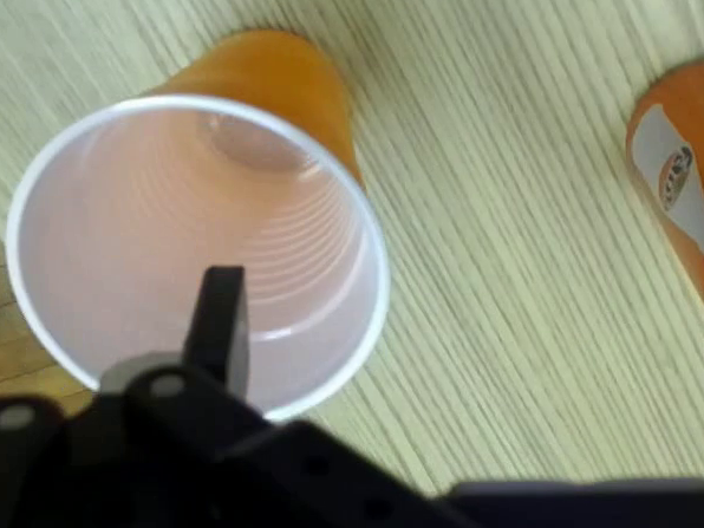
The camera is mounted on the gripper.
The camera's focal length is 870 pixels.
Find the depth of point (449, 449). Use cm. Reply in plain English.
Answer:
Estimated at 38.0 cm.
Between point (77, 236) and point (36, 190), what's the distance, in cm? Reply in plain English.
Answer:
The distance is about 2.6 cm.
camera to point (462, 11) distance pls
Use cm. Reply in plain English.
Answer:
Around 28.6 cm.
Give the 3D distance separating point (343, 349) and point (462, 11). Use cm. Reply in plain English.
Answer:
Roughly 13.1 cm.
Estimate how far from the lens point (343, 349) is. Use cm. Reply in plain English.
Answer:
Its depth is about 22.0 cm.
Which one is deeper in the image, point (36, 190) or point (520, 30)? Reply in plain English.
Answer:
Point (520, 30) is more distant.
How far away from the viewer does point (77, 236) sit, in cm? Reply in plain English.
Answer:
About 22.0 cm from the camera.
Estimate, in the real 3D scene, the distance from point (449, 449) to point (520, 30). Use cm. Reply in plain English.
Answer:
That's roughly 18.3 cm.
